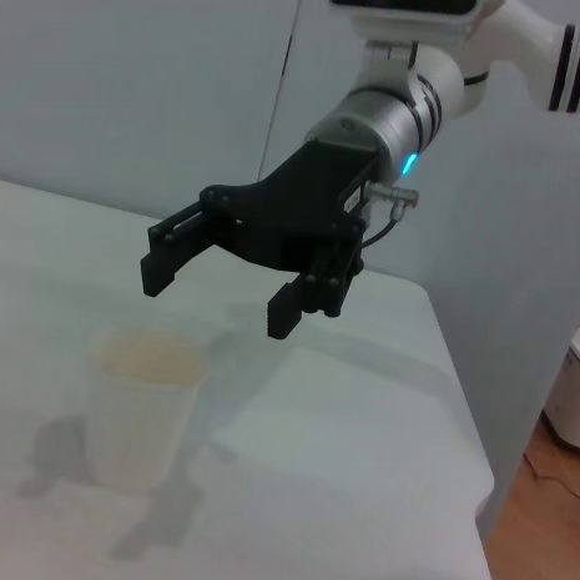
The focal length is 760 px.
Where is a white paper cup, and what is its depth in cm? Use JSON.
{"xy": [156, 387], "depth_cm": 40.6}
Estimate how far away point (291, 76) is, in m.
0.811
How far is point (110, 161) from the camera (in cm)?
88.3
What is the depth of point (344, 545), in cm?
44.4
